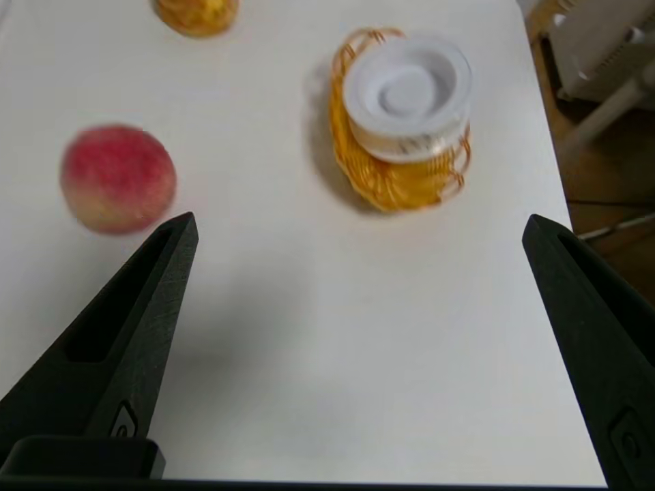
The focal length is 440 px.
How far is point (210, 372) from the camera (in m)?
0.31
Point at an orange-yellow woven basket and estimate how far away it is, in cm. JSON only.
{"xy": [392, 185], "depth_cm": 35.5}
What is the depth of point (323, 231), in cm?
36.9
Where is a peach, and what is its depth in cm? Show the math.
Position in the image: (117, 179)
Edge pixels: (118, 124), (118, 234)
Apparent span = 234 − 124 = 110 px
True span ≈ 7.4 cm
Distance from the camera = focal length × true span ÷ apparent span = 440 × 7.4 ÷ 110 = 29.6 cm
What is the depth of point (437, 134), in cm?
33.5
